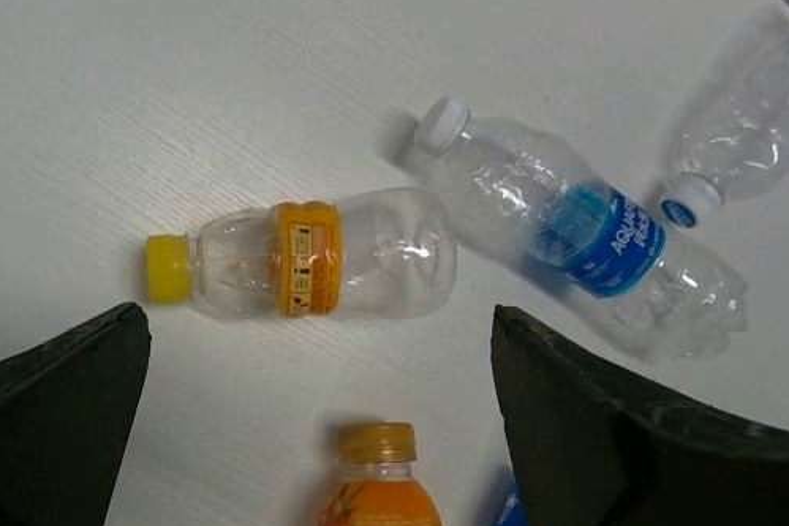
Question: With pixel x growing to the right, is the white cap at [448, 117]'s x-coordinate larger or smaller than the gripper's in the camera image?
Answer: larger

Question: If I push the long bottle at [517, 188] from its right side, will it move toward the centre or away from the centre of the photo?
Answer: toward the centre

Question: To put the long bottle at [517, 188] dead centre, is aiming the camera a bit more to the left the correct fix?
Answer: no

